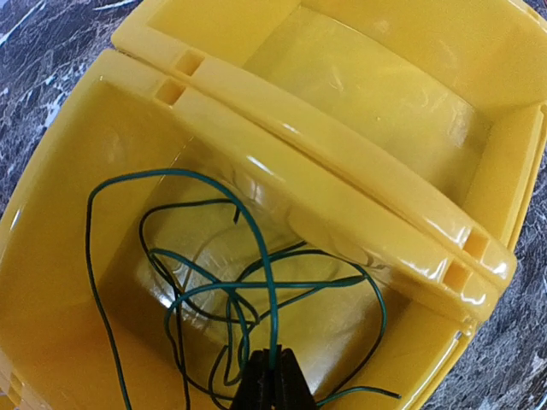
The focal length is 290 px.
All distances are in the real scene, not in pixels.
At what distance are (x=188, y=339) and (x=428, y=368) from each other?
0.373 ft

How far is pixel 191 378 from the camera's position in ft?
0.438

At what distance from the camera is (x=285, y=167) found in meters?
0.067

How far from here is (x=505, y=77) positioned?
105 millimetres

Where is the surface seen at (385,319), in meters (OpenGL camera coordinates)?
(0.060, -0.057, -0.131)

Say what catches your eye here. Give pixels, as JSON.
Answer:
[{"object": "dark cable", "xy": [270, 290]}]

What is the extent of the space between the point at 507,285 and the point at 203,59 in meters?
0.104

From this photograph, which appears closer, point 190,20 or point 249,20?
point 190,20

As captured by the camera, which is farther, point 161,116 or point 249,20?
point 249,20

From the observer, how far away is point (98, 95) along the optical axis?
0.076m

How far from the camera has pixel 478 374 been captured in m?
0.125

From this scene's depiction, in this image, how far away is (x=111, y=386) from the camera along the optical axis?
0.091 metres

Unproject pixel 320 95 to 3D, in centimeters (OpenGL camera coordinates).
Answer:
(2.9, 5.9, -14.7)

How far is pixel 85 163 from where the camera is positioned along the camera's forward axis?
86 millimetres

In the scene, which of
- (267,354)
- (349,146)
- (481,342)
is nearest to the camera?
(349,146)

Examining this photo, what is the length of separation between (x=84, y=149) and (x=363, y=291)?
0.439 feet

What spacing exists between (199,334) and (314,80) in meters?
0.147

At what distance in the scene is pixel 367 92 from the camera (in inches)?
5.76
